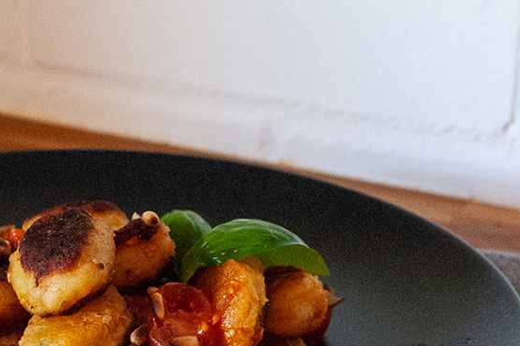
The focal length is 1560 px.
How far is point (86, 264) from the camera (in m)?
0.54
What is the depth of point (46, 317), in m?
0.55
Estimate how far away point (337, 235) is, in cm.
71.2
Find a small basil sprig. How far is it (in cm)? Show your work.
Pixel: (249, 244)
Edges: (163, 220), (320, 256)
Span in pixels = √((320 − 163)² + (256 − 220)²) = 161 px
Real span ≈ 6.0 cm
Distance = focal length × real span ÷ span in pixels = 1560 × 6.0 ÷ 161 = 58.1 cm
